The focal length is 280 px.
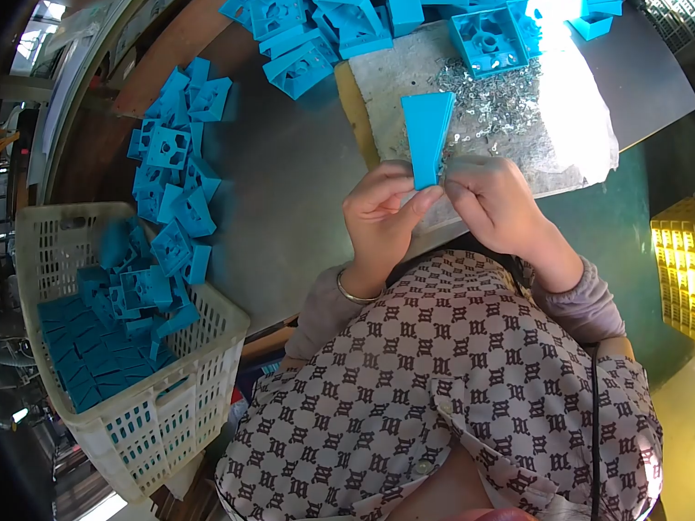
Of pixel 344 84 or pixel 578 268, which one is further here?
pixel 344 84

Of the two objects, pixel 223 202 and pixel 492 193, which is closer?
pixel 492 193

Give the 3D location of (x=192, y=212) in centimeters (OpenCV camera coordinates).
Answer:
(-30.8, -8.8, 49.0)

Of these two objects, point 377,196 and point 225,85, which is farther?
point 225,85

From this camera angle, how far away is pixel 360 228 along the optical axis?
26.8 centimetres

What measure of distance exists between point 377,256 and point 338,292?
0.072 m

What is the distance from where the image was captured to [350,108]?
36.9cm

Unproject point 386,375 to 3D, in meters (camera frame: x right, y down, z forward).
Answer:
(0.032, 0.102, 0.234)

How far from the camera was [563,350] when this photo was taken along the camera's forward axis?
18.2 cm

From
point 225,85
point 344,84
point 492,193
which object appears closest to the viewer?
point 492,193

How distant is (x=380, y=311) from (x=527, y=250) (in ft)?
0.505

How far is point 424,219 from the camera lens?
369mm

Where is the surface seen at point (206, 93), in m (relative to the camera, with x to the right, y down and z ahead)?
(-0.319, -0.346, 0.473)

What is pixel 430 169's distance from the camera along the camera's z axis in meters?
0.226

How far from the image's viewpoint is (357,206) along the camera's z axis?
0.262 metres

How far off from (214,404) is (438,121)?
636 millimetres

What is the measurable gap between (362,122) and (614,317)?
422 millimetres

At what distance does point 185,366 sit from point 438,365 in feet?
1.142

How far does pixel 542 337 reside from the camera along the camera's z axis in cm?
19.4

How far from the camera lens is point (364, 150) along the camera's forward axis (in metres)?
0.373

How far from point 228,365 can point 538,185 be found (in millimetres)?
606

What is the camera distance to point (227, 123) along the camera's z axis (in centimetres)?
49.1

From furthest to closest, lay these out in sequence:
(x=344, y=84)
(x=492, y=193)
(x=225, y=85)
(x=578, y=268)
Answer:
(x=225, y=85)
(x=344, y=84)
(x=578, y=268)
(x=492, y=193)
